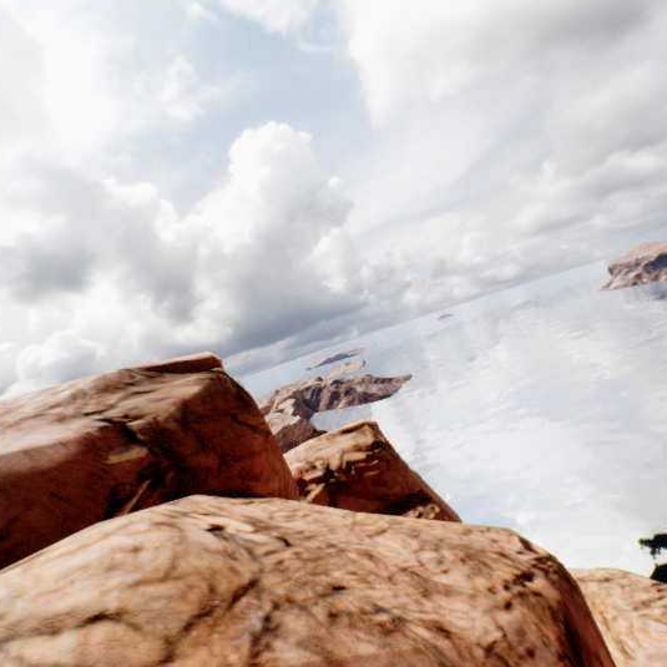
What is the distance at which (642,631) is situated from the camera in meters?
11.8

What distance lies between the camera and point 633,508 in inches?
1592

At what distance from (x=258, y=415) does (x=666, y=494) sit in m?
48.8

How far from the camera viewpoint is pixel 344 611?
451 cm

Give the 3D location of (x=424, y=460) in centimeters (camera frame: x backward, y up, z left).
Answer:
(-6912, -2272, -1588)

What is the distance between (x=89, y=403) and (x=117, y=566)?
7.24 metres

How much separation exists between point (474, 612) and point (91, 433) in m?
7.84

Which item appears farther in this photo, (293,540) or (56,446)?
(56,446)

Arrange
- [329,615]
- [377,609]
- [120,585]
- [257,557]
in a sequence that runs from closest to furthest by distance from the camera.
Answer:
[120,585]
[329,615]
[377,609]
[257,557]

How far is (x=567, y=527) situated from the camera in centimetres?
4068

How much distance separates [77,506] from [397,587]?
5.46 meters

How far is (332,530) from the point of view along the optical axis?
7.18 meters

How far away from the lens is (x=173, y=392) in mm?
11476

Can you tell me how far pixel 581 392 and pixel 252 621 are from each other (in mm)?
87801

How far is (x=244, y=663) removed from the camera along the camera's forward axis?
10.6ft

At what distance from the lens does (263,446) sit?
11.3 metres

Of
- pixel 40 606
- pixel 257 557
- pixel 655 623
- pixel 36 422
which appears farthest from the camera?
pixel 655 623

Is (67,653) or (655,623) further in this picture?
(655,623)

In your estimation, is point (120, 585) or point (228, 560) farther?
point (228, 560)

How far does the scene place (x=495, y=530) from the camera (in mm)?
9590

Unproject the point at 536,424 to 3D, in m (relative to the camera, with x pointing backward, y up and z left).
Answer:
(-68.65, -16.17, -35.07)

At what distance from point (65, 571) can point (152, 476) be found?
4229 mm

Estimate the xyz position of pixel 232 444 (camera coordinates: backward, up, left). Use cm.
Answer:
(-1059, -305, 273)
